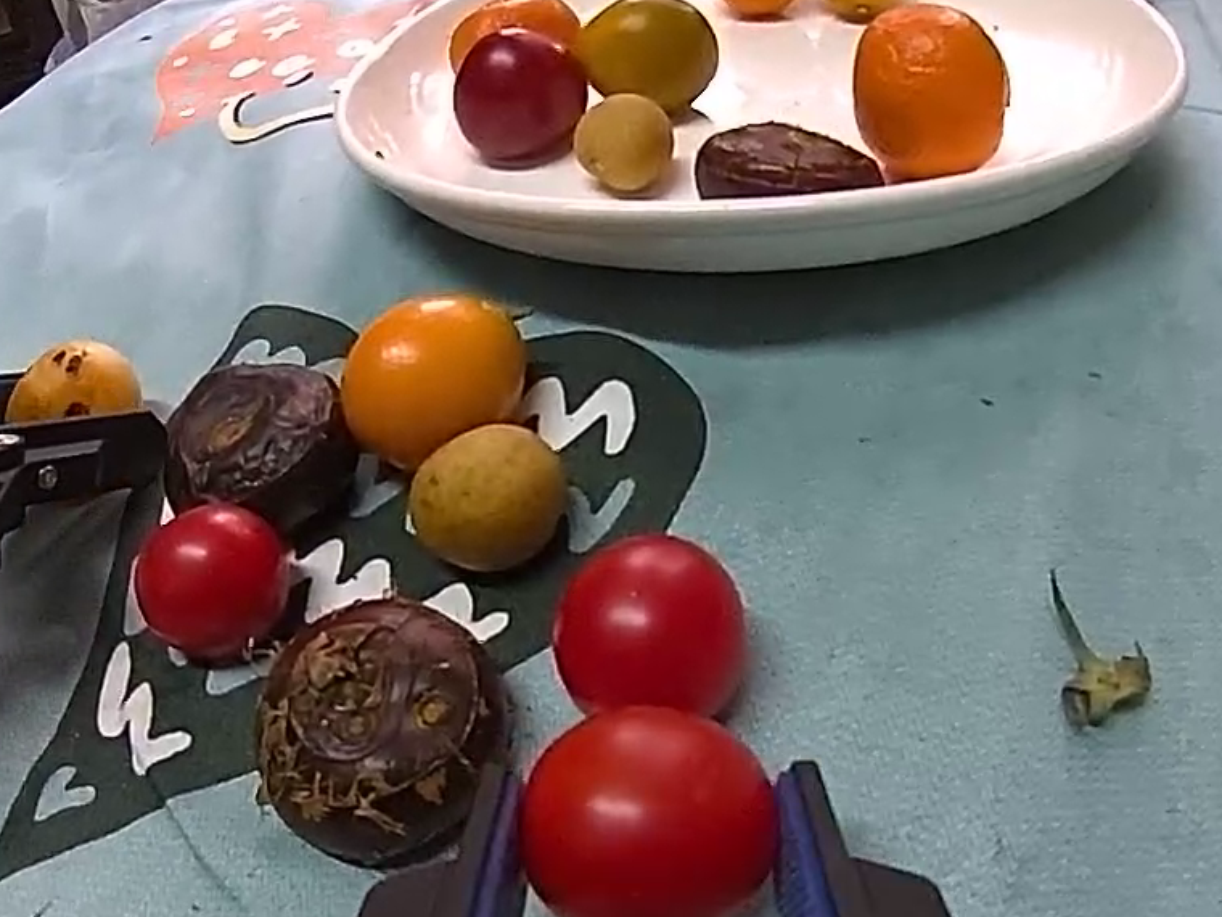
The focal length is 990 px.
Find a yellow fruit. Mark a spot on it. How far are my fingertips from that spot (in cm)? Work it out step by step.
Where the fingertips would meet: pixel (666, 817), depth ≈ 12.9 cm
Yellow fruit: pixel (487, 499), depth ≈ 16.8 cm
Forward = object depth − fingertip depth = 16.8 − 12.9 = 3.9 cm
Right of the fingertips ≈ -3.0 cm
Down from the fingertips ≈ -4.4 cm
Distance = √(forward² + right² + down²) = √(3.9² + (-3.0)² + (-4.4)²) = 6.6 cm
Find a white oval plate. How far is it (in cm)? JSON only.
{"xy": [1094, 55], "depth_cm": 26.5}
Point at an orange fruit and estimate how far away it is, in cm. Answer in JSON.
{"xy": [933, 78], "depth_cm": 20.7}
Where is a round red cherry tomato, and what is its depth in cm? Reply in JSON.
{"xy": [648, 818], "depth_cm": 10.7}
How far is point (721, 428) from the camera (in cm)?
19.5
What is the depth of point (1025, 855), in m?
0.127
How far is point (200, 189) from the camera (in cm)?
31.8
